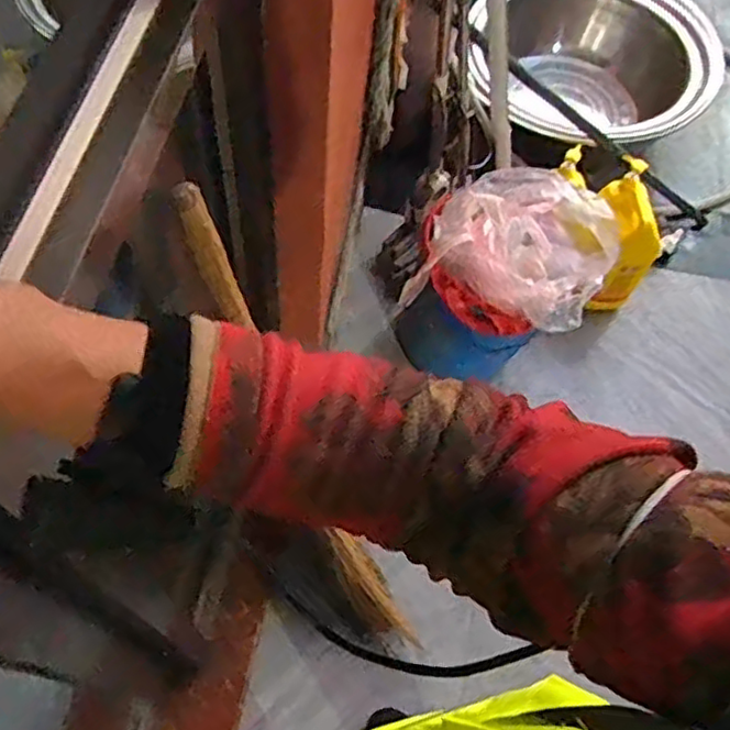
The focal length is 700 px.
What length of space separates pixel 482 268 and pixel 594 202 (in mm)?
224

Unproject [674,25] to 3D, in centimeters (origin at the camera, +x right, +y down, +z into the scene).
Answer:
(97.5, -106.7, 239.1)

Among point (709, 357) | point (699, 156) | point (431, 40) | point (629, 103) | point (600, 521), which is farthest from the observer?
point (629, 103)

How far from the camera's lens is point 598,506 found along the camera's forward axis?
0.251 meters

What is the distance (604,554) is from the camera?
244 mm

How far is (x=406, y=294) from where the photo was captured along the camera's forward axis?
153.6 centimetres

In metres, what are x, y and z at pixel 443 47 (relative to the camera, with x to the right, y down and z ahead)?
(0.163, -0.674, 1.576)

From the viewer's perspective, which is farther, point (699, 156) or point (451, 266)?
point (699, 156)

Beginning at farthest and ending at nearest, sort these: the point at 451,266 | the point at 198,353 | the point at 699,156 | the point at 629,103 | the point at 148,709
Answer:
the point at 629,103 → the point at 699,156 → the point at 451,266 → the point at 148,709 → the point at 198,353

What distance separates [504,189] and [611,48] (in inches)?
55.43

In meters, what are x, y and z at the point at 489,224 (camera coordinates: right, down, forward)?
(0.232, -0.260, 1.373)

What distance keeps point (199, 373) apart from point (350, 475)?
7.8cm

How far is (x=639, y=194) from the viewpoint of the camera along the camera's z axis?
173.6 cm

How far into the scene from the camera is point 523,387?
71.06 inches

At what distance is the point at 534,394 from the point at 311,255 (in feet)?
2.809

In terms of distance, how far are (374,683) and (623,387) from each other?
0.980 metres

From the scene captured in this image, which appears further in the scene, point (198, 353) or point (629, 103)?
point (629, 103)

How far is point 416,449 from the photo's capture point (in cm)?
29.8

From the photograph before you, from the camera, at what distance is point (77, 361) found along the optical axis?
0.837 ft

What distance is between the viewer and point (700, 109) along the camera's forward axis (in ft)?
8.513

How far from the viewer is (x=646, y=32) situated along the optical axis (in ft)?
7.941

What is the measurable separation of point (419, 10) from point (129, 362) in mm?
1471

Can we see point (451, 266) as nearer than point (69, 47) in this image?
No
